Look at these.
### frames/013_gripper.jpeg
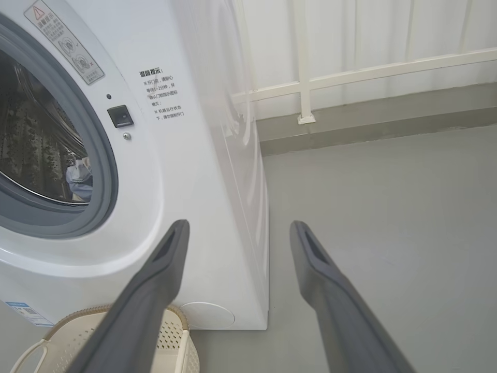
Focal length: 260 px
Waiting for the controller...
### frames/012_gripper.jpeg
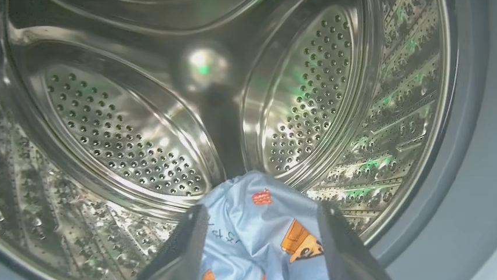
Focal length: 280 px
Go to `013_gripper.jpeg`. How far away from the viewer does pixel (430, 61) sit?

1.037 metres

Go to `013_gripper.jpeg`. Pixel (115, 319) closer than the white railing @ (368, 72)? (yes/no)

yes

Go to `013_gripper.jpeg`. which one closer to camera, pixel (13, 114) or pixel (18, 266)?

pixel (18, 266)

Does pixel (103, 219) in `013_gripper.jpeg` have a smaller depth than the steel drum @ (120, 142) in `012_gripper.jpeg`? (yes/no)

yes

